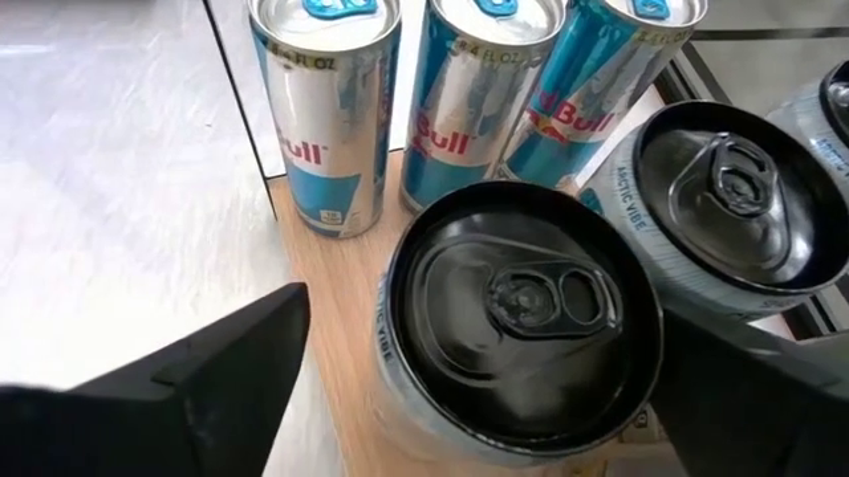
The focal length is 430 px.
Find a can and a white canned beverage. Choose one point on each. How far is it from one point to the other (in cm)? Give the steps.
Can: at (714, 192), depth ≈ 10.4 cm
White canned beverage: at (812, 114), depth ≈ 12.4 cm
Offset in the image plane ≈ 5.0 cm
Depth offset = 12.4 - 10.4 = 2.0 cm
Distance = √(offset in the image plane² + depth offset²) = √(5.0² + 2.0²) = 5.4 cm
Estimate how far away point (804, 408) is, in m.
0.061
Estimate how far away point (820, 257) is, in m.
0.099
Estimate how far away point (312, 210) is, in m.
0.227
